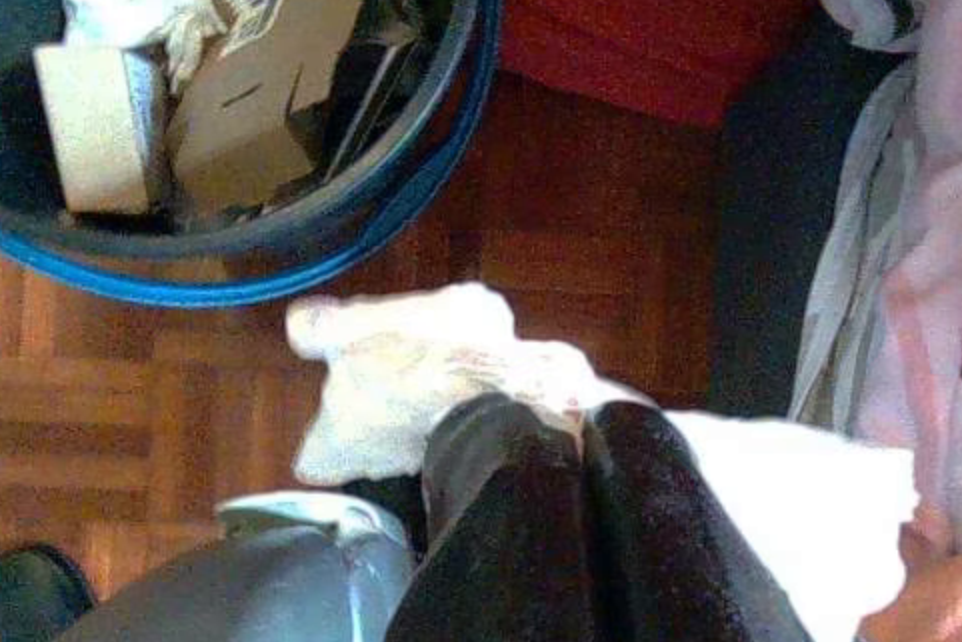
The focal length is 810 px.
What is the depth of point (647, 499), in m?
0.069
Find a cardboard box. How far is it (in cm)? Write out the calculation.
Position in the image: (103, 91)
Endpoints: (99, 47), (103, 211)
Apparent size = √((103 - 99)² + (211 - 47)²) = 164 px
Physical size ≈ 9.2 cm
Distance = focal length × physical size / apparent size = 810 × 9.2 / 164 = 45.4 cm
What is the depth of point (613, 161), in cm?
66.0
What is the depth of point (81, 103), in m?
0.440
